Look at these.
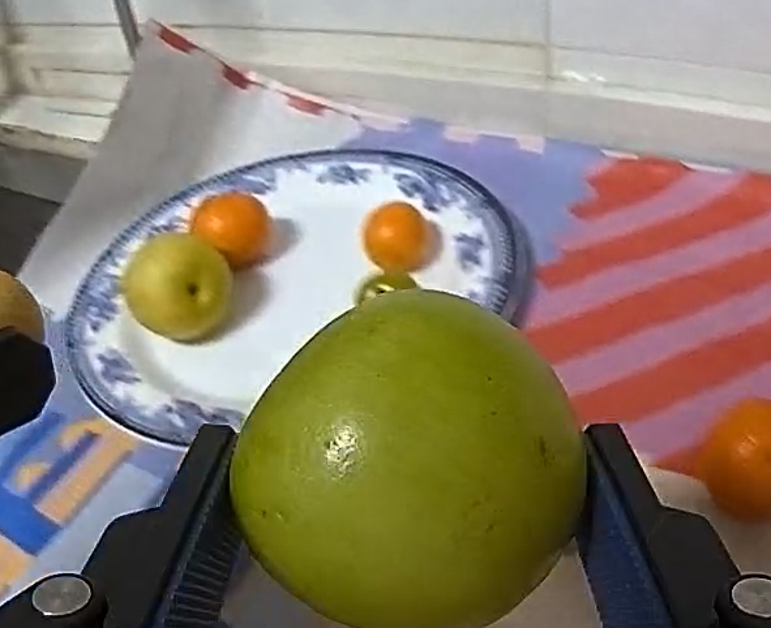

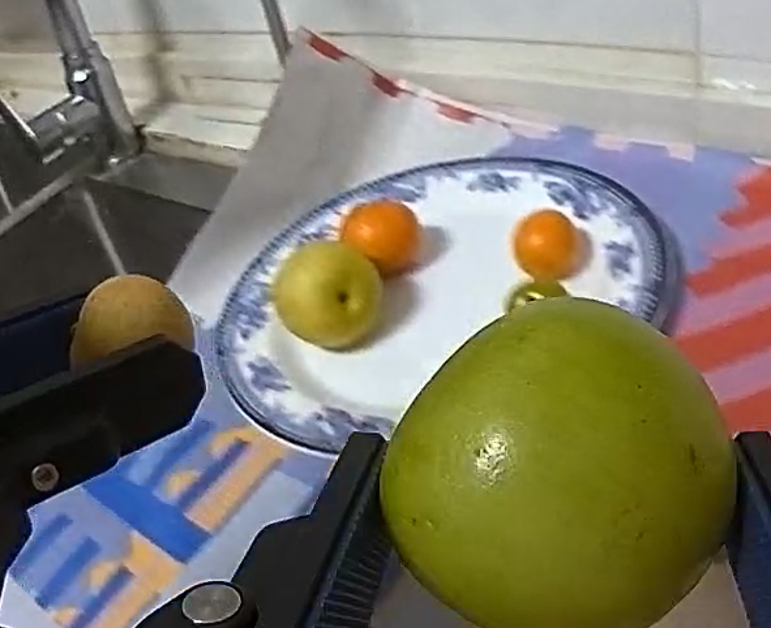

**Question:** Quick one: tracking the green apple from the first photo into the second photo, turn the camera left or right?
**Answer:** right

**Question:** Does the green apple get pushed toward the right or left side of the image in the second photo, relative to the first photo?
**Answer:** right

